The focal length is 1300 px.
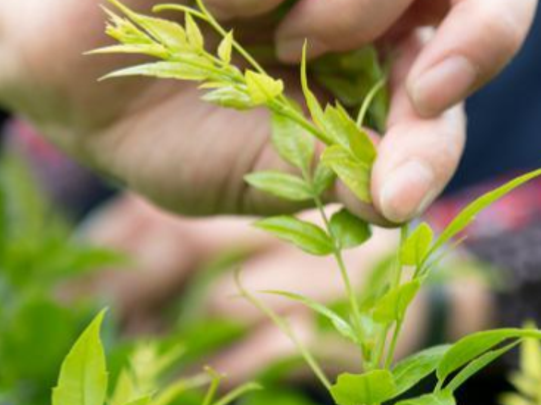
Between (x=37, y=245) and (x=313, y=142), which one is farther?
(x=37, y=245)

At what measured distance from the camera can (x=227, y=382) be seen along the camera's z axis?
64 cm

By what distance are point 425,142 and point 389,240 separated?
1.39ft

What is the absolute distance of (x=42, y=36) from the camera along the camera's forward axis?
37 centimetres

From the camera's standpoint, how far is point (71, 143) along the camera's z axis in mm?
411

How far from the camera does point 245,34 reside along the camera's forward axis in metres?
0.36

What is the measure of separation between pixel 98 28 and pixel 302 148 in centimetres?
9

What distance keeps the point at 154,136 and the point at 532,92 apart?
2.09 feet

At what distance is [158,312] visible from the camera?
700mm

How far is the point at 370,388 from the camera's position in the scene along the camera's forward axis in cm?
25

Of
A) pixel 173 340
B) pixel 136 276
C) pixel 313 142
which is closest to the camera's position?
pixel 313 142

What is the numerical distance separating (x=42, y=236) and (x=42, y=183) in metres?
0.39

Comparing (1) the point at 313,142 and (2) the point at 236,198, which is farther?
(2) the point at 236,198

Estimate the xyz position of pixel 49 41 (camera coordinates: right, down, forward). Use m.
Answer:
(-0.06, -0.05, 0.37)

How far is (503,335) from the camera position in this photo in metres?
0.26

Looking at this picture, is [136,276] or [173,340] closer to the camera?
[173,340]

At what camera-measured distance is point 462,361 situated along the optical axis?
27 centimetres

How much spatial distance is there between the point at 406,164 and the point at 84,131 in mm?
133

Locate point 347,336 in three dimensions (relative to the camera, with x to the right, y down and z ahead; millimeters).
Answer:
(16, 28, 270)

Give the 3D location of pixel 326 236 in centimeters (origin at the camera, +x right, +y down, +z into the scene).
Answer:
(1, 1, 29)

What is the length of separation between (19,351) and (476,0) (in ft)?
0.63

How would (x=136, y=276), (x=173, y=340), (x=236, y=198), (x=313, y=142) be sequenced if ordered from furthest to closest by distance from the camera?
1. (x=136, y=276)
2. (x=173, y=340)
3. (x=236, y=198)
4. (x=313, y=142)

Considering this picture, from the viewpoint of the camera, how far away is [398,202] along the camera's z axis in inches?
11.2
